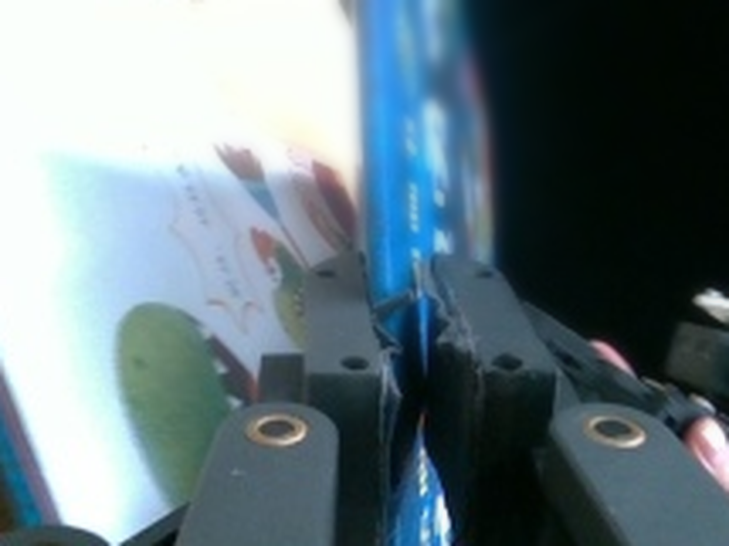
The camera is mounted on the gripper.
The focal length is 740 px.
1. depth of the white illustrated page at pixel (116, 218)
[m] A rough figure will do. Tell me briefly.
0.20 metres from the camera.
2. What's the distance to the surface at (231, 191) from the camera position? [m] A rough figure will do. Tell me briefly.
It's about 0.27 metres away.
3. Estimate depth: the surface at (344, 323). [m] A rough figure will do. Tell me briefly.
About 0.09 metres.
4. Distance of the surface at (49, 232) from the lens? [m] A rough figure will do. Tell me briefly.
Approximately 0.17 metres.
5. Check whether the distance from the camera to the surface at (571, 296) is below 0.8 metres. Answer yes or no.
no
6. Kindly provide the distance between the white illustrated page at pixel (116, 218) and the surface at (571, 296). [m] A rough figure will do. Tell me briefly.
~1.18 metres
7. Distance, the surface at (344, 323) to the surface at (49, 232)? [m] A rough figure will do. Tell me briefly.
Looks like 0.11 metres.
